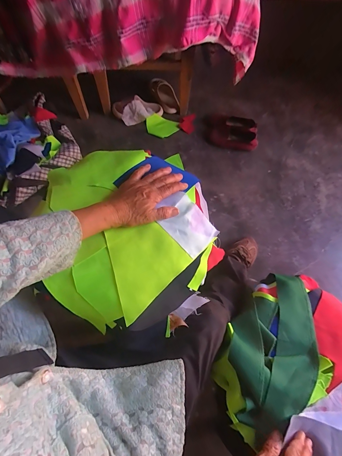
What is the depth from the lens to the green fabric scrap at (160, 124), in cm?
114.5
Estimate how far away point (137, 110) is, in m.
1.107
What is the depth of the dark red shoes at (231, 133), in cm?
111.9
